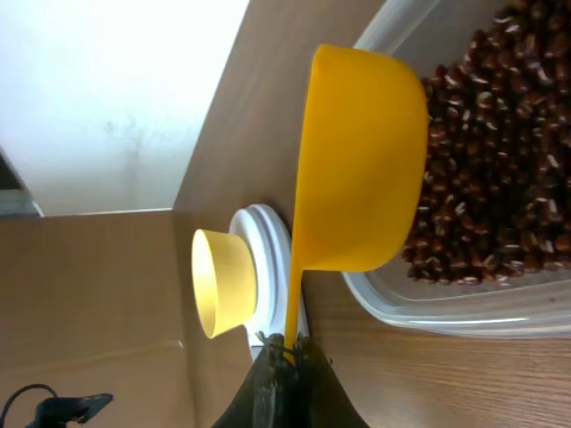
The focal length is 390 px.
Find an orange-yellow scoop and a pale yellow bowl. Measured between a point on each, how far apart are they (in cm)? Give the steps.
Orange-yellow scoop: pixel (365, 117), depth ≈ 9.9 cm
Pale yellow bowl: pixel (223, 262), depth ≈ 38.5 cm
Difference across the image ≈ 11.7 cm
Depth difference = 38.5 − 9.9 = 28.6 cm
Straight-line distance = √(difference across the image² + depth difference²) = √(11.7² + 28.6²) = 30.9 cm
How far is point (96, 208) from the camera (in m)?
1.137
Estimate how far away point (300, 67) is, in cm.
37.6
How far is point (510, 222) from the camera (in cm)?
14.2
